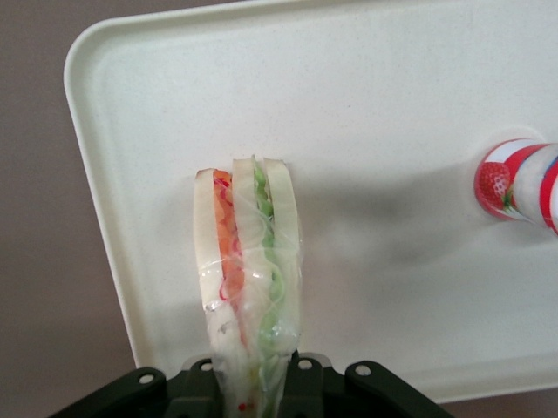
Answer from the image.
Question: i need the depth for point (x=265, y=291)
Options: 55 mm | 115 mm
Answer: 115 mm

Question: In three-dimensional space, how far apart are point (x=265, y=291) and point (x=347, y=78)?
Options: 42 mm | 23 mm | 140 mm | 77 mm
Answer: 140 mm

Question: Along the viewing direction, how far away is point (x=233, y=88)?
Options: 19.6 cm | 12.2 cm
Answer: 19.6 cm

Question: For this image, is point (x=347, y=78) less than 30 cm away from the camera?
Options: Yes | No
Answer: Yes

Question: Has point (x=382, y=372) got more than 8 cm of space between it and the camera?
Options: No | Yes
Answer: Yes

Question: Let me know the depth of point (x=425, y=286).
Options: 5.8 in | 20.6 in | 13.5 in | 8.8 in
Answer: 8.8 in

